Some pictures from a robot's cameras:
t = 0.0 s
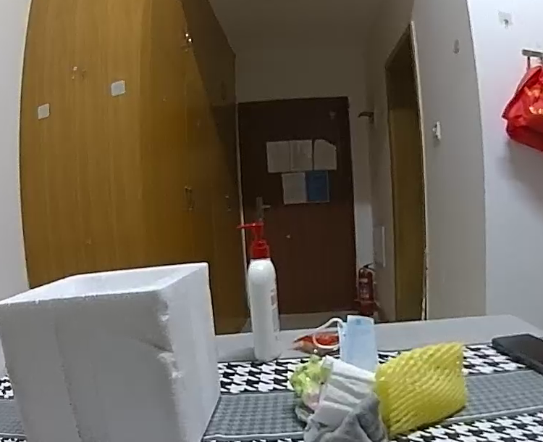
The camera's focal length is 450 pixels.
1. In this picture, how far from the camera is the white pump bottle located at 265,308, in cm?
Estimated at 61.6 centimeters.
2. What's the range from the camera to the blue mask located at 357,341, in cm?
Depth: 47.9 centimeters.
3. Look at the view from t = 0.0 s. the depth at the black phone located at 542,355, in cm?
Looks like 48.7 centimeters.
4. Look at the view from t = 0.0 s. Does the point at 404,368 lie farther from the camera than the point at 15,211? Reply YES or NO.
NO
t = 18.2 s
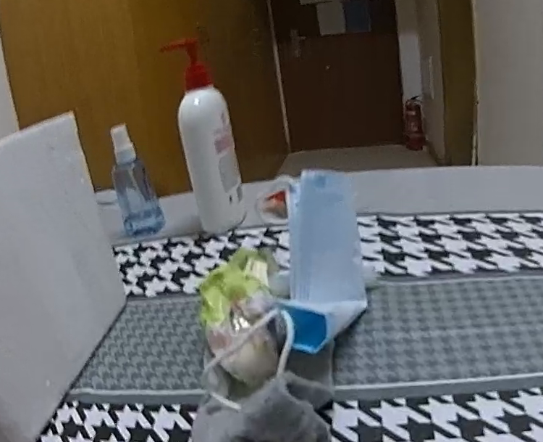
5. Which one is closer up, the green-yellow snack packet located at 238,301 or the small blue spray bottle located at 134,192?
It's the green-yellow snack packet.
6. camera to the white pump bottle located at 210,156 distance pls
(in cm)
Approximately 42.1 centimeters.
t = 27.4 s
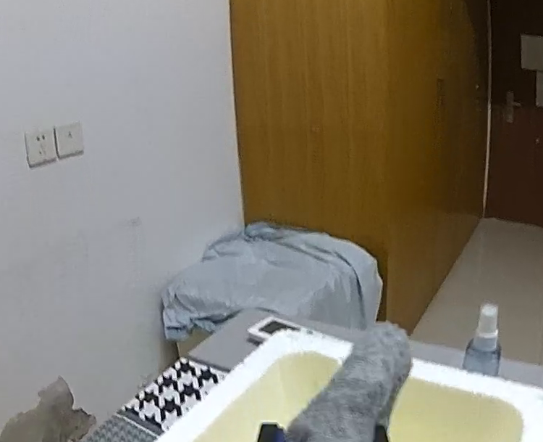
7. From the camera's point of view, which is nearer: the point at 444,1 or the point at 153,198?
That's the point at 153,198.
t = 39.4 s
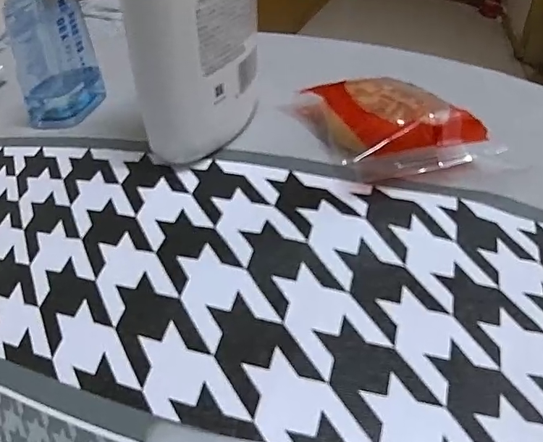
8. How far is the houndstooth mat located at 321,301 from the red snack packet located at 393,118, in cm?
My estimate is 8.1 centimeters.
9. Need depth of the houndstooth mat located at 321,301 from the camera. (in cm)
Roughly 13.0 centimeters from the viewpoint.
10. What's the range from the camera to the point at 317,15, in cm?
252.6 centimeters, roughly.
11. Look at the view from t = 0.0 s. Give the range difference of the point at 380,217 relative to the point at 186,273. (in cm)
by 322.3 centimeters
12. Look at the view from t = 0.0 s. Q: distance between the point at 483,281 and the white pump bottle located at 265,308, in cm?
Straight line: 117.5 centimeters.
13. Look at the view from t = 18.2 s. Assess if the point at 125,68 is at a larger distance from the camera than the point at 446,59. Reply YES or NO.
NO
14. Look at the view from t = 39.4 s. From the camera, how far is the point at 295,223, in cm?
About 15.4 centimeters from the camera.
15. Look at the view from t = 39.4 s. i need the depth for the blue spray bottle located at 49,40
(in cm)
It's roughly 18.9 centimeters from the lens.
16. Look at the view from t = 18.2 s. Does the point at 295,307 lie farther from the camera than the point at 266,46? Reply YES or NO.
NO
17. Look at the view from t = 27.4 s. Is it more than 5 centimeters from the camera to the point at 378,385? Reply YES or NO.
YES
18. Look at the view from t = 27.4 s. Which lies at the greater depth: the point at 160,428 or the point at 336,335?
The more distant is the point at 336,335.
